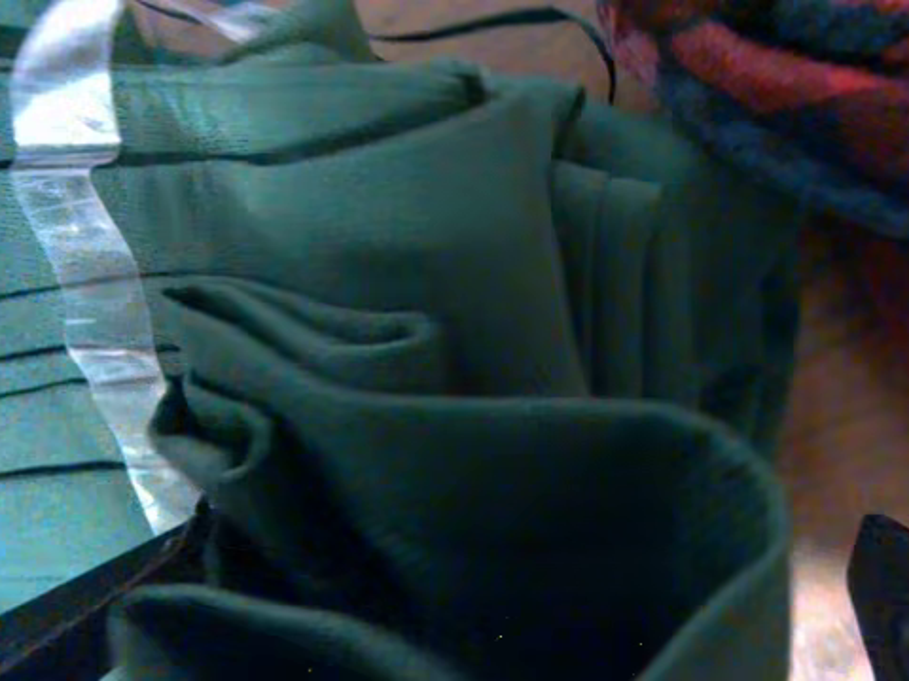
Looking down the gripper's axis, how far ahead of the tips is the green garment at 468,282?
1.3 centimetres
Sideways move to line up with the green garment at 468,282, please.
Left 1.1 centimetres
